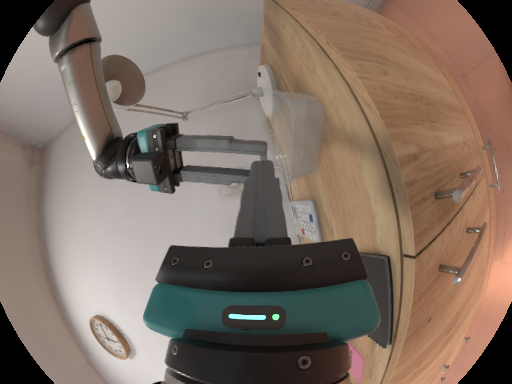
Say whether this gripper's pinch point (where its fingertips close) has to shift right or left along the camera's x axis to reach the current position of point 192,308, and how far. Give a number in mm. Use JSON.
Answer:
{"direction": "left", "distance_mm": 27}

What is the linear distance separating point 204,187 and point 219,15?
0.792 meters

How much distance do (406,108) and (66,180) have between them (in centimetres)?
137.7

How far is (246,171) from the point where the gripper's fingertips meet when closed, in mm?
26

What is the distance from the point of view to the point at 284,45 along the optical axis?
0.242 m

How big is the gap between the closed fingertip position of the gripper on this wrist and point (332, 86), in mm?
146

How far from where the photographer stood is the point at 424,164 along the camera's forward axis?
116mm

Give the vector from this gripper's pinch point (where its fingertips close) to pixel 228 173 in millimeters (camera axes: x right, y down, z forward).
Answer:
(-37, 4, 15)

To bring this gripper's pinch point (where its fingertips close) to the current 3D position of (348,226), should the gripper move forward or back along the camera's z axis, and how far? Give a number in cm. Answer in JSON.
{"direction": "forward", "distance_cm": 6.0}

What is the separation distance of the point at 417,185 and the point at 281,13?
361mm

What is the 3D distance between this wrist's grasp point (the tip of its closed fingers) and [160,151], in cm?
11.4

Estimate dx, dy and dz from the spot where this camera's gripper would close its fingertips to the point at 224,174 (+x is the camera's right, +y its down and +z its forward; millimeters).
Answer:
(-41, 5, 14)

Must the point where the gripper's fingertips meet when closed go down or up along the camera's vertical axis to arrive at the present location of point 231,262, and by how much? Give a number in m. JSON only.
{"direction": "down", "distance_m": 0.050}

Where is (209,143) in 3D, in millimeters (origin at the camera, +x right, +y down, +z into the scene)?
(-47, -49, 161)

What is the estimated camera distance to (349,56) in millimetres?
132

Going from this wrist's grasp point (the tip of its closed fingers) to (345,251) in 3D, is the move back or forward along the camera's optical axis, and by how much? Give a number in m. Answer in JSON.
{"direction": "back", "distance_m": 0.111}

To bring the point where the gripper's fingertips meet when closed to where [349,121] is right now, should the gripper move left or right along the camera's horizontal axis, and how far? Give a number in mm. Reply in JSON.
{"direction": "right", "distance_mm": 106}

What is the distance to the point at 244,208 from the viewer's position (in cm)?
10.1

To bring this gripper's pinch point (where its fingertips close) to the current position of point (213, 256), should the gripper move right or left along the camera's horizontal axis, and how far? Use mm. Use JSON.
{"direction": "left", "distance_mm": 23}

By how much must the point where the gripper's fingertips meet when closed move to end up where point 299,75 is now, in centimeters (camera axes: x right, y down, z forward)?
(7.1, -18.4, 7.6)
